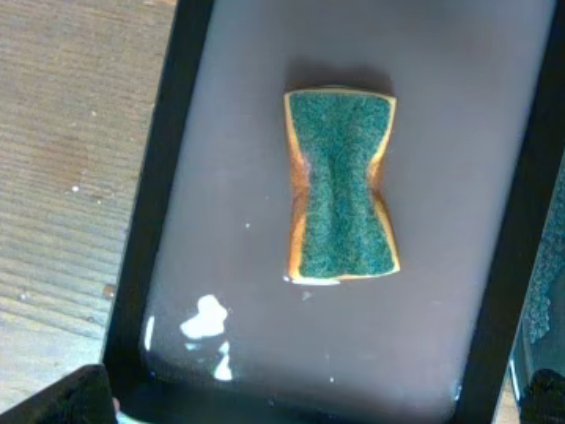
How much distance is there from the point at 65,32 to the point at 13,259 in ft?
0.40

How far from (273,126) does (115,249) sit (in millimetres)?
106

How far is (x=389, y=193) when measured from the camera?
0.876 feet

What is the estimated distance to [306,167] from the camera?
0.802ft

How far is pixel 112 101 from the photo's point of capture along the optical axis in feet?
0.89

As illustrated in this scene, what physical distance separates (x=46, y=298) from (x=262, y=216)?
124mm

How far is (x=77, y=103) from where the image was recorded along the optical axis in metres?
0.27

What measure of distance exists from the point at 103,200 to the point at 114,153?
0.084 feet

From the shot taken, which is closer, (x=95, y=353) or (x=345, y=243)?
(x=345, y=243)

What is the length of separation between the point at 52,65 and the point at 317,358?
0.678 ft

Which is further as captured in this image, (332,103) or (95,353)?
(95,353)

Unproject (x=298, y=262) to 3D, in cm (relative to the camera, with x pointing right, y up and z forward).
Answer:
(0.8, -2.4, 24.7)

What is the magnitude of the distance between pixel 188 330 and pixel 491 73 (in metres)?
0.21

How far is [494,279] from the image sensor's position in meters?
0.27

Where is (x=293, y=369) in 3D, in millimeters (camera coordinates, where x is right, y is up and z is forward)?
(6, -85, 276)

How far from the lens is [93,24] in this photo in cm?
26.9

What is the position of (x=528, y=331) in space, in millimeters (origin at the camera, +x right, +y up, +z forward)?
(131, -64, 263)

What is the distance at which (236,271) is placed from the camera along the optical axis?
0.27 m

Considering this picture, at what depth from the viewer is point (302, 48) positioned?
263 mm

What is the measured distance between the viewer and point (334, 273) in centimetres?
24.5
